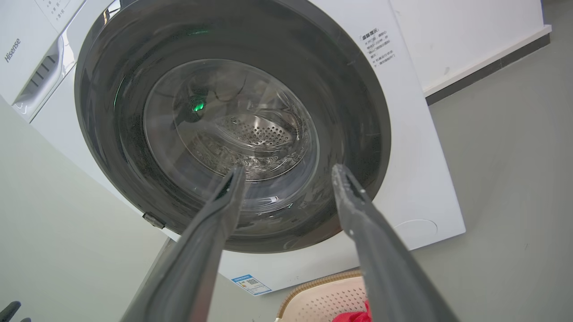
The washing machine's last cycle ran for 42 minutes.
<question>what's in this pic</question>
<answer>A tilted view of a white front-load washer with its round dark door closed, two gripper fingers in front, and a light-coloured basket holding something red at the bottom.</answer>
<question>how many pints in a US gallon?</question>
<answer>8 pints</answer>
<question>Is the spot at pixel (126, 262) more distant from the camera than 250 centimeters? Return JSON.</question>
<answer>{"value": false}</answer>
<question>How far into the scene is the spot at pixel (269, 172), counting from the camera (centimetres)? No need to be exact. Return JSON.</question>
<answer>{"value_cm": 47}</answer>
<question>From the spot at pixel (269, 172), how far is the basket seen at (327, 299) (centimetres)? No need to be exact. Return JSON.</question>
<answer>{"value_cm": 32}</answer>
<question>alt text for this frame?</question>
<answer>Wrist-camera view of a gripper in front of a white front-loading washing machine with a basket below it.</answer>
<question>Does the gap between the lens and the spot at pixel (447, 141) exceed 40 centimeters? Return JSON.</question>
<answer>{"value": true}</answer>
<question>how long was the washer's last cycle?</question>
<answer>42 minutes</answer>
